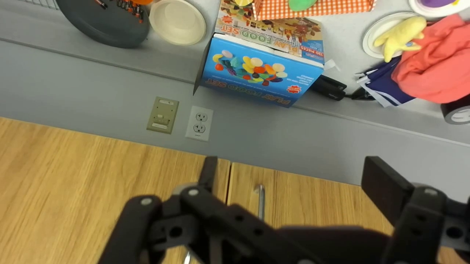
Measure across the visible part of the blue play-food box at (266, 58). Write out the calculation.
True size ≈ 28.3 cm
Edges: (206, 48), (323, 68)
Size in the image = √((323 - 206)² + (68 - 48)²) = 119 px
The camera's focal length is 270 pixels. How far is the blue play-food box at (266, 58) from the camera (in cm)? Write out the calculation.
Distance = focal length · true size / size in the image = 270 · 28.3 / 119 = 64.2 cm
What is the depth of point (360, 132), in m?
0.932
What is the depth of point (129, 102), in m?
0.794
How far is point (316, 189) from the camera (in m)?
0.398
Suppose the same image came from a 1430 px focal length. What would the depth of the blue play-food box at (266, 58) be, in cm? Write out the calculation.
Distance = focal length · true size / size in the image = 1430 · 28.3 / 119 = 340.1 cm
